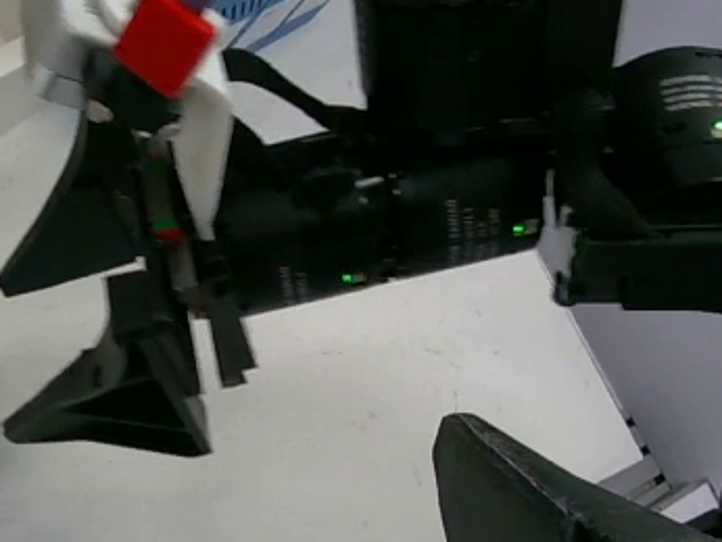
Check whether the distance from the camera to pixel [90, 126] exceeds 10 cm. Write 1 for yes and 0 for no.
1
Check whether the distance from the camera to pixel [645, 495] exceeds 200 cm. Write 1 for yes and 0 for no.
0
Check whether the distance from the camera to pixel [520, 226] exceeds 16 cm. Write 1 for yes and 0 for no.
1
